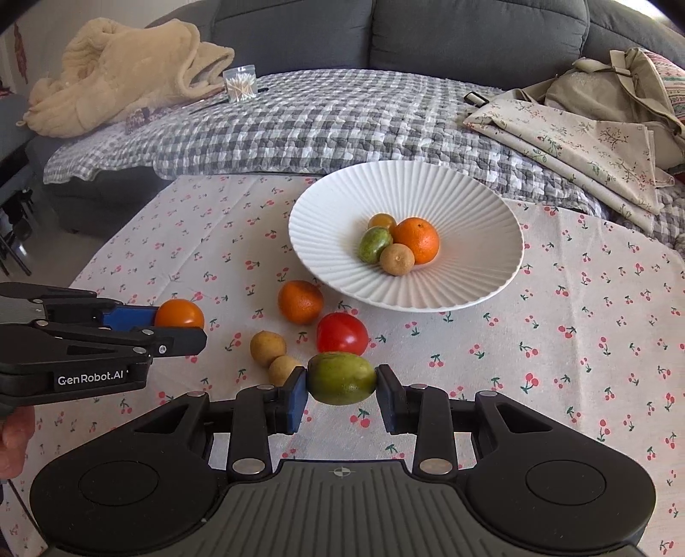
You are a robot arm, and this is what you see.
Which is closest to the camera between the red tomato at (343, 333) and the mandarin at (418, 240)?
The red tomato.

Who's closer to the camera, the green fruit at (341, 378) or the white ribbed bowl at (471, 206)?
The green fruit.

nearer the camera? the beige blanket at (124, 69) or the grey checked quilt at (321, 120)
The grey checked quilt.

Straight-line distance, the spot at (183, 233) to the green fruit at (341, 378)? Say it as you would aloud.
Thirty-four centimetres.

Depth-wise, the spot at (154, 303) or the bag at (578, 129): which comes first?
The spot at (154, 303).

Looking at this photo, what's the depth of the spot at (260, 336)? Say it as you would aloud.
Twenty-three centimetres.

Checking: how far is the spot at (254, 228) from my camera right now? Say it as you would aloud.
Thirty-six centimetres.

